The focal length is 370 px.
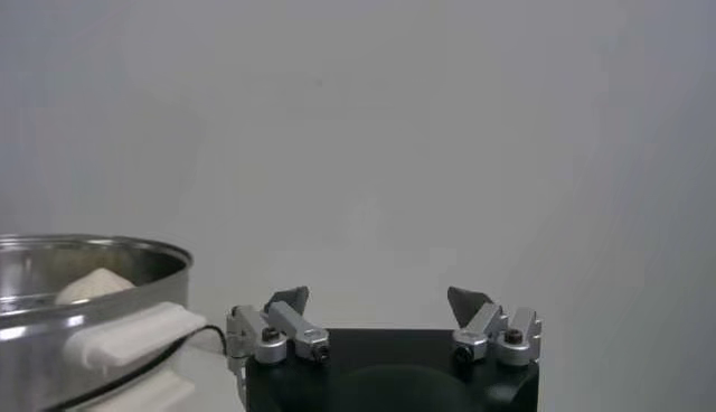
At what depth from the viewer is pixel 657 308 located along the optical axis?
437 mm

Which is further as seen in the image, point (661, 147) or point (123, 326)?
point (661, 147)

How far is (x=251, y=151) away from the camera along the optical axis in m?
0.612

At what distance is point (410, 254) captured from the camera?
531 millimetres

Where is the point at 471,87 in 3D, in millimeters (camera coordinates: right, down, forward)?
(149, -162, 496)

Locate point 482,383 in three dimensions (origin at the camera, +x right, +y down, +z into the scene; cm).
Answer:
(4.4, 6.4, 13.3)

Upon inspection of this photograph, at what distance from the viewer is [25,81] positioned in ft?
2.468

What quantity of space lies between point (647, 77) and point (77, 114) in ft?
3.103

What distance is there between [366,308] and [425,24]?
42.3cm

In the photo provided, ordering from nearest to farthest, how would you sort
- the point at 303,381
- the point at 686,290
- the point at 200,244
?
the point at 303,381
the point at 686,290
the point at 200,244

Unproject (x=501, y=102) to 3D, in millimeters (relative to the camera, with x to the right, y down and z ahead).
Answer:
(185, -139, 483)

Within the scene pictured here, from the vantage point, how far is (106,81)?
694 millimetres

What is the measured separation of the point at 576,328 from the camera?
463mm

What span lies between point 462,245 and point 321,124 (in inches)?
11.01

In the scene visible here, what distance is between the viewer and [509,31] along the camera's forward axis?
0.485m

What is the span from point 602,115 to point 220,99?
570 mm

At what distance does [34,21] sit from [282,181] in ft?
2.116

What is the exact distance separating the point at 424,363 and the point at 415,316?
40.2 centimetres

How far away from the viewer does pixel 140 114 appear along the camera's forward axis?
674 millimetres

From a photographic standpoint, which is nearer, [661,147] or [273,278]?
[661,147]

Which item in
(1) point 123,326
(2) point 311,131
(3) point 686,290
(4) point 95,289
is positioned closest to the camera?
(1) point 123,326

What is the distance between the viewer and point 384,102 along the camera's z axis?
539 mm

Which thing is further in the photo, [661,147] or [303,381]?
[661,147]
